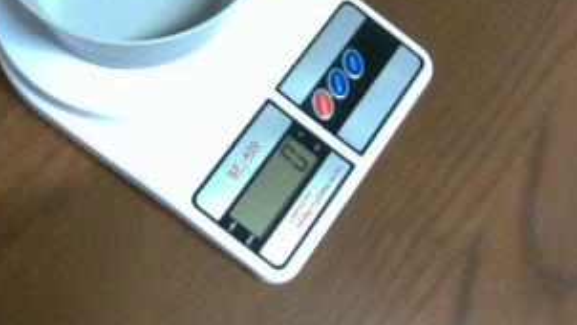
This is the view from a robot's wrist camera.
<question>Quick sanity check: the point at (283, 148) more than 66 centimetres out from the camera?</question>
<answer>No.</answer>
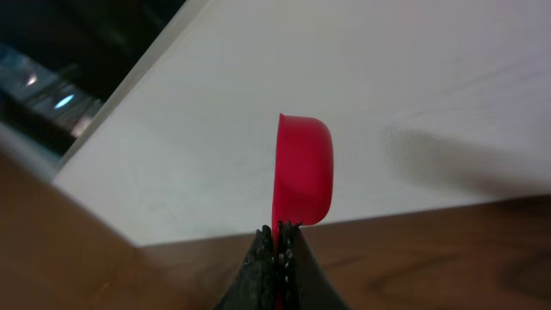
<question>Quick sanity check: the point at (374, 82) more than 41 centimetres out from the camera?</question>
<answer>No.</answer>
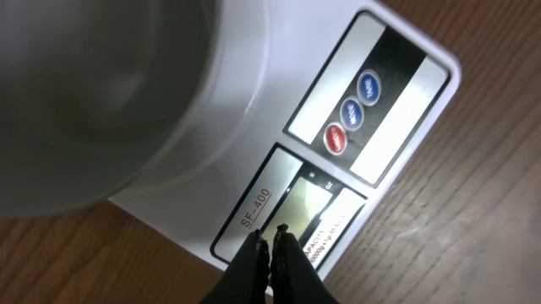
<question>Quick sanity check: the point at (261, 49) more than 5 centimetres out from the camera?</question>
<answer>Yes.</answer>
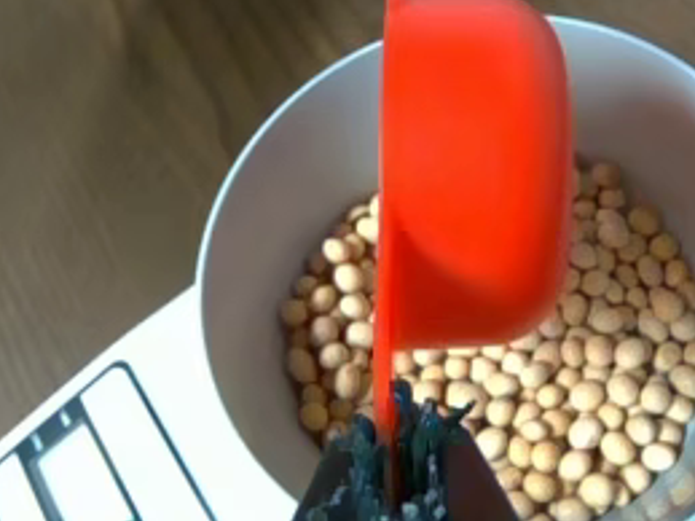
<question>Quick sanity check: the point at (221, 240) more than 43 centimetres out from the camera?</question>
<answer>No.</answer>
